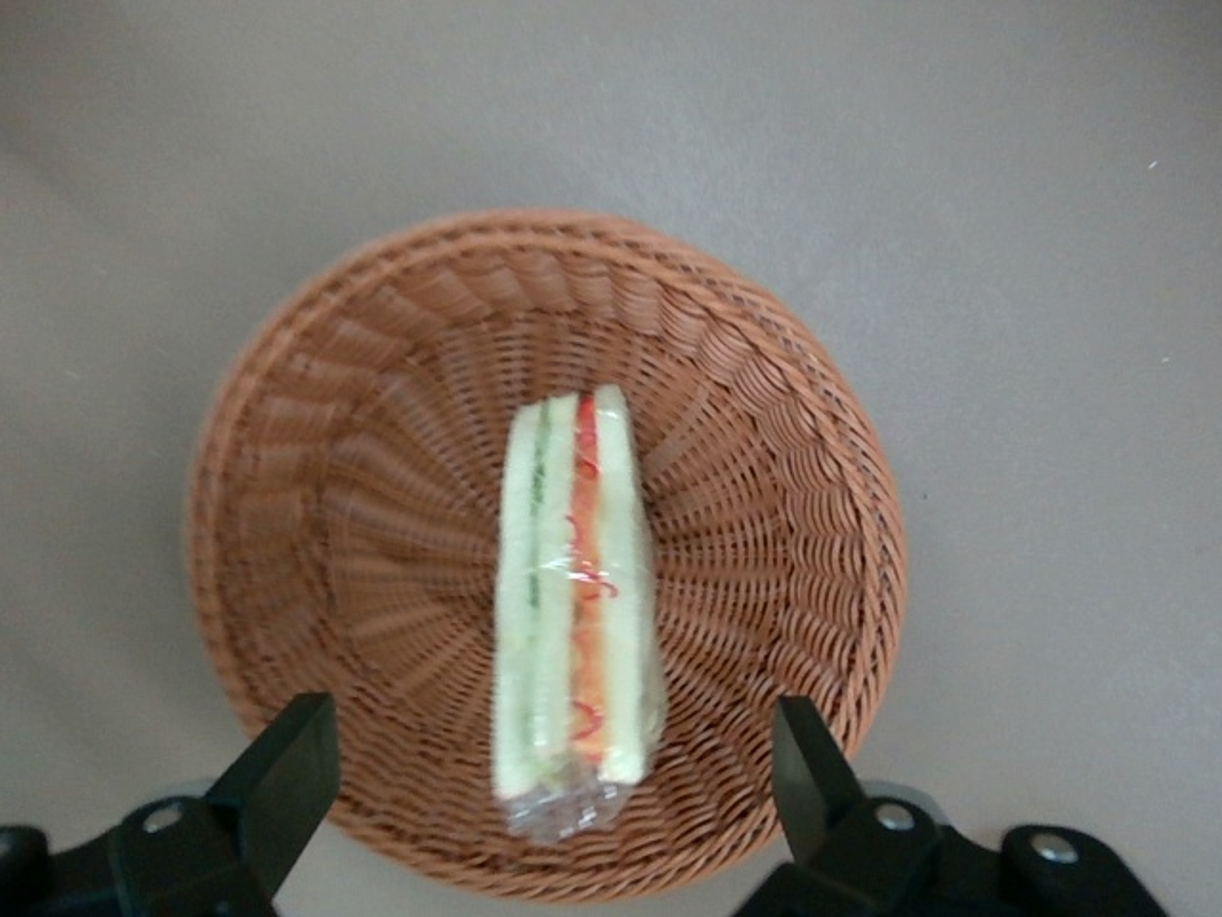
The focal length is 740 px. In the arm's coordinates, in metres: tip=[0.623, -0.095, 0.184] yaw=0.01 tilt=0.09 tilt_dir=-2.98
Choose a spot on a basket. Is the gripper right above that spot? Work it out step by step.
Basket: at (346, 488)
Going straight down, the gripper lands at: (602, 574)
Gap right in the image ≈ -0.125 m
Gap up in the image ≈ 0.012 m
Image right, in the arm's axes = (cos(yaw), sin(yaw)) = (cos(0.01), sin(0.01)) = (1.000, 0.010)
Image up, in the arm's axes = (-sin(yaw), cos(yaw)) = (-0.010, 1.000)
Move = gap right × image right + gap up × image up = -0.125 × (1.000, 0.010) + 0.012 × (-0.010, 1.000) = (-0.125, 0.011) m
New position = tip + move = (0.623, -0.095) + (-0.125, 0.011) = (0.498, -0.084) m
Distance to move = √((-0.125)² + 0.011²) = 0.125 m
Lined up (within 0.02 m)? 0.125 ≥ 0.02, so no
